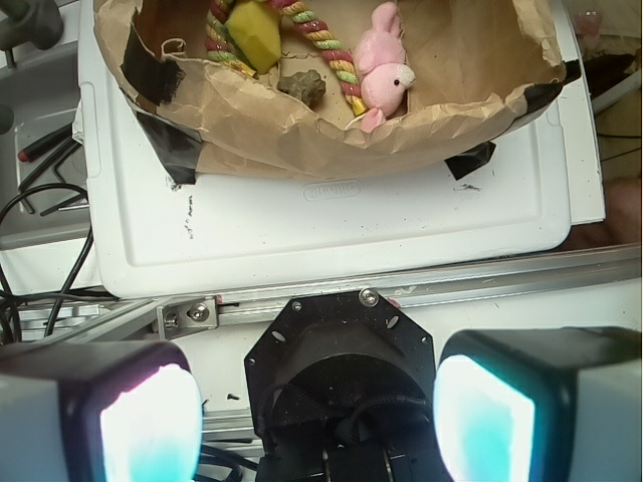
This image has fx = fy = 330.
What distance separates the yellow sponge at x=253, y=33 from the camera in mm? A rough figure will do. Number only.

245

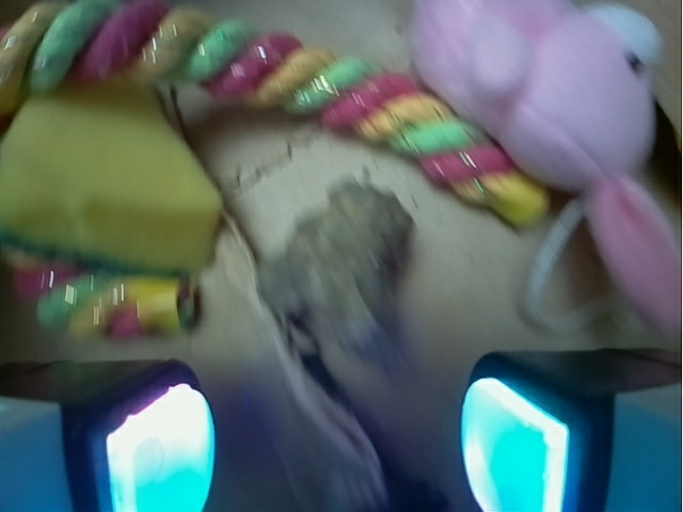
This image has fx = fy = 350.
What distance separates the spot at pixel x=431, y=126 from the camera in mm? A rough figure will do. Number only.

97

